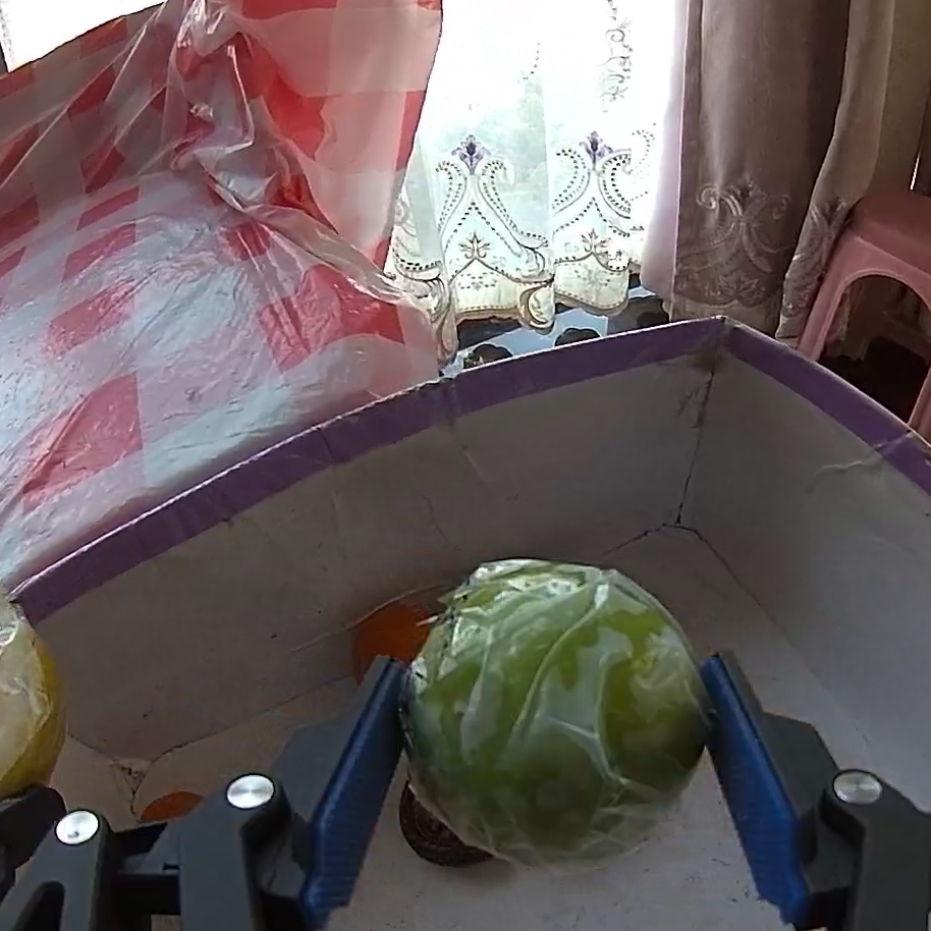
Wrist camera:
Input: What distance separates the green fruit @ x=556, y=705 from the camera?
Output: The camera sees the green fruit @ x=556, y=705 at a depth of 9.2 centimetres.
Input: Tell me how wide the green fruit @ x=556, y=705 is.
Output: The green fruit @ x=556, y=705 has a width of 5.1 centimetres.
